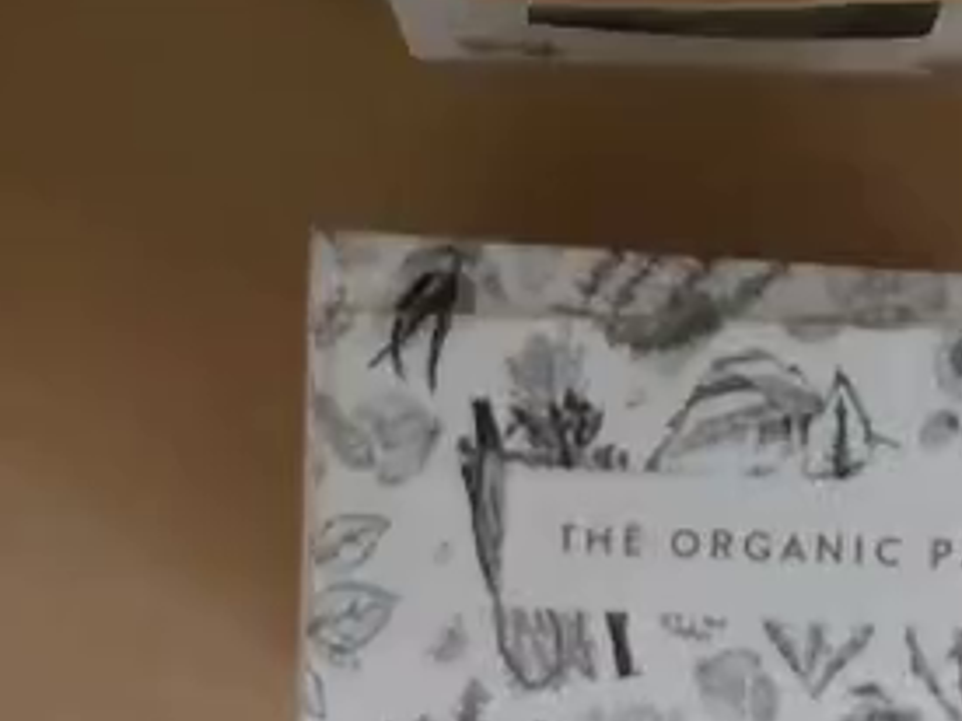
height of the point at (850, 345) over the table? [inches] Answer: 7.5 inches
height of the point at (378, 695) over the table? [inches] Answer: 7.2 inches
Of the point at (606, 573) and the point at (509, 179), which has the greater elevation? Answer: the point at (606, 573)
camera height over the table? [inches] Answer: 15.8 inches
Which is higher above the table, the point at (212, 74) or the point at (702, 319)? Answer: the point at (702, 319)
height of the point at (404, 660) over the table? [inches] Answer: 7.2 inches
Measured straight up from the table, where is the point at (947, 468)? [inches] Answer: 7.5 inches
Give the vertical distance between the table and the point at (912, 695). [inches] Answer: 7.3 inches
